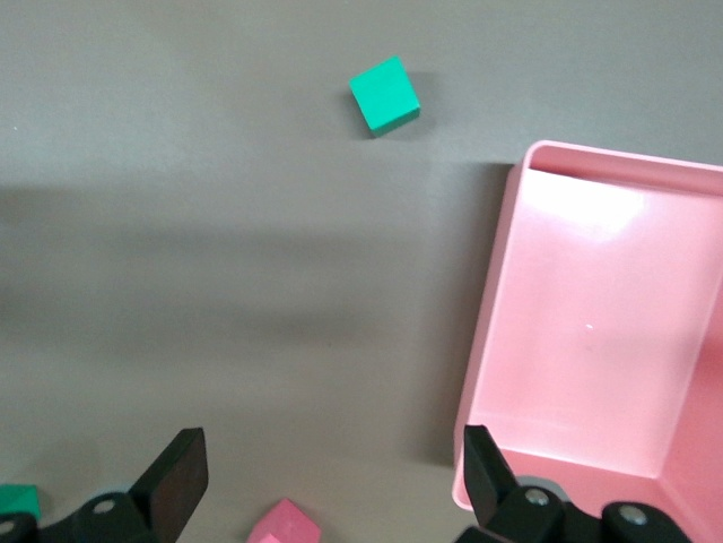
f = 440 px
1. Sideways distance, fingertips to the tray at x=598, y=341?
Right: 25.3cm
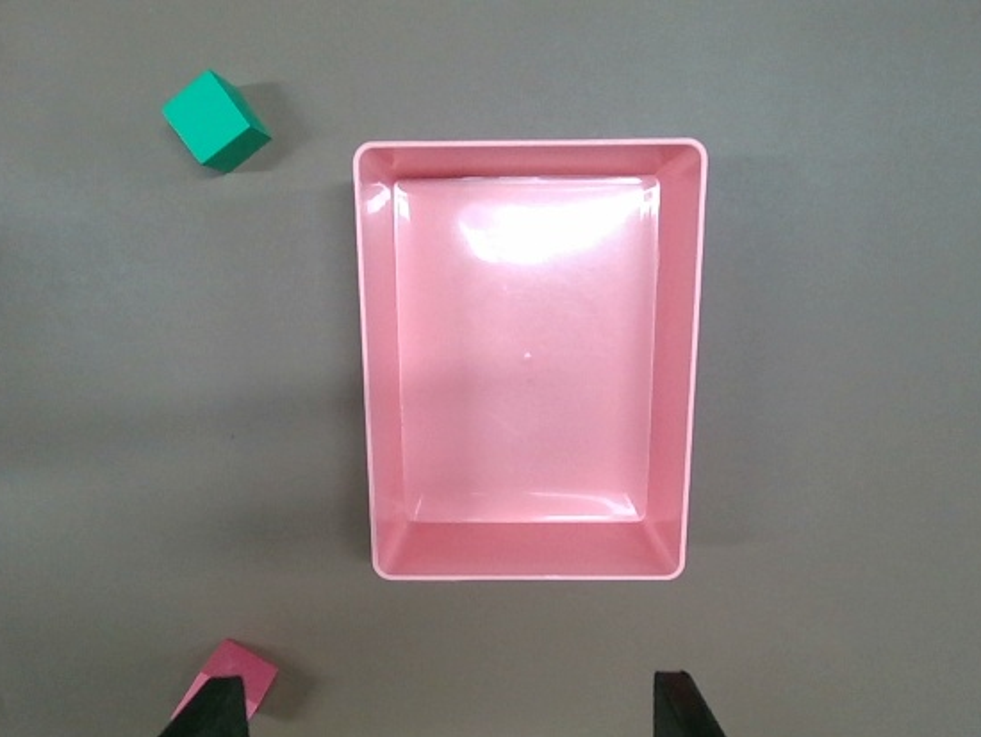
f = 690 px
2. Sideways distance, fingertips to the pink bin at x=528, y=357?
Right: 4.3cm
